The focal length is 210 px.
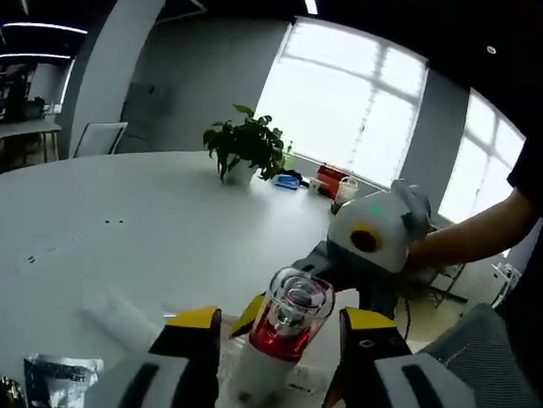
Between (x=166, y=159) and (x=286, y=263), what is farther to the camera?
(x=166, y=159)

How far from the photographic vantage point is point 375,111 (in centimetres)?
204.9

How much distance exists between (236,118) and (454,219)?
9.890 ft

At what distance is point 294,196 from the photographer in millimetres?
1059

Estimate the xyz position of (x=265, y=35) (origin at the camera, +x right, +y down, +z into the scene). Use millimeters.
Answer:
(-108, -2147, 2103)

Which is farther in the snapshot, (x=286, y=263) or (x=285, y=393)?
(x=286, y=263)

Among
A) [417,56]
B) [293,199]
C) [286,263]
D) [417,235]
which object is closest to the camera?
[417,235]

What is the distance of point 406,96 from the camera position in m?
1.893

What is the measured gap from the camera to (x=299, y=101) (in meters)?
2.252

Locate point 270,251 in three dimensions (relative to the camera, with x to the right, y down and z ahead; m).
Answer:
(-0.003, 0.109, 0.482)

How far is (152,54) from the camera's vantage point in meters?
2.422

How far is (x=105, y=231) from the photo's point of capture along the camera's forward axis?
32.8 cm

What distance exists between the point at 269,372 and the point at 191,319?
2.81 inches

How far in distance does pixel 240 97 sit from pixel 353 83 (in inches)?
52.91

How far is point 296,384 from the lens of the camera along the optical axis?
17.0cm

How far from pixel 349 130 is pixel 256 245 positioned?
213.5cm

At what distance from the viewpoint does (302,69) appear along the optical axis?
7.051ft

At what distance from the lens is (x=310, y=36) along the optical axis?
2016 mm

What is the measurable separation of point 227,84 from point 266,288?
8.626 ft

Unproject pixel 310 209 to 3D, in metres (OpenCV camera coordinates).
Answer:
(0.176, 0.022, 0.944)

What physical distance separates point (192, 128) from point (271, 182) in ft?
6.210

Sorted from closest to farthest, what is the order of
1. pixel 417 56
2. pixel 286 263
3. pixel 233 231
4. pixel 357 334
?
pixel 357 334 → pixel 286 263 → pixel 233 231 → pixel 417 56

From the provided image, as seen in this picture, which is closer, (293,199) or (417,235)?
(417,235)
